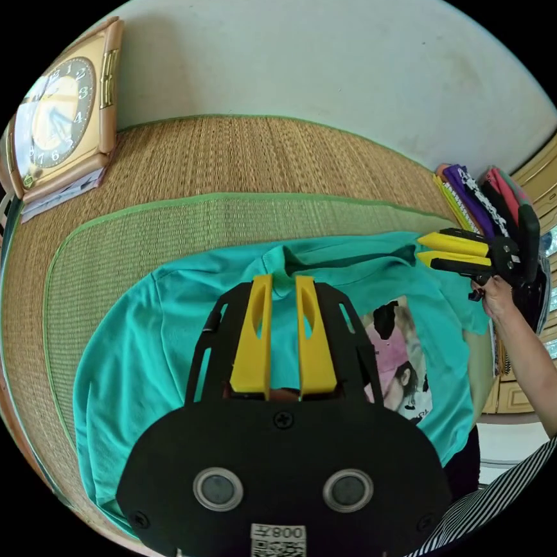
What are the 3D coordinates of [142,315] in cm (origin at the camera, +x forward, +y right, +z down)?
(17.9, -16.3, 4.2)

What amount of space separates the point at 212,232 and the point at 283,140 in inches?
10.81

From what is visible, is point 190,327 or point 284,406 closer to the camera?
point 284,406

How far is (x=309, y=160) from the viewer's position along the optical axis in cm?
32.7

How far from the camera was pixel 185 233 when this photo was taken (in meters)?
0.23

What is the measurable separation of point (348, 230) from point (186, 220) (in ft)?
0.84

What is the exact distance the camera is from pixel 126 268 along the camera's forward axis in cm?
19.2

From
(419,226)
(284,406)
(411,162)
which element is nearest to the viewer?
(284,406)

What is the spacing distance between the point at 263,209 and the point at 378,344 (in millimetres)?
267

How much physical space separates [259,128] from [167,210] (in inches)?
11.22

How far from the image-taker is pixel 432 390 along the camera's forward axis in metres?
0.23

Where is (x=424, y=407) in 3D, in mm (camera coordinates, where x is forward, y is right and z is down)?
(218, 277, 245)

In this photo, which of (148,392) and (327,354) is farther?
(148,392)

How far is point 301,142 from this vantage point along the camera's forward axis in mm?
341

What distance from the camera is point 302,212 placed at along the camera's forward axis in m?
0.28

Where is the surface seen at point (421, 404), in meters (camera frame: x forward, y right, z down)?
(0.220, 0.266, 0.234)

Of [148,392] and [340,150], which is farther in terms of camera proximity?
[340,150]

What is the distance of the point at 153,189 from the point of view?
0.23 m

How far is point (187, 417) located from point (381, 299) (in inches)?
11.20

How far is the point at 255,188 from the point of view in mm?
275

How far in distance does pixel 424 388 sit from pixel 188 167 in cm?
58.4

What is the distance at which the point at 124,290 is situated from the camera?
7.28 inches

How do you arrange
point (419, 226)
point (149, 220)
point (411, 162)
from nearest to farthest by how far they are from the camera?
1. point (149, 220)
2. point (419, 226)
3. point (411, 162)
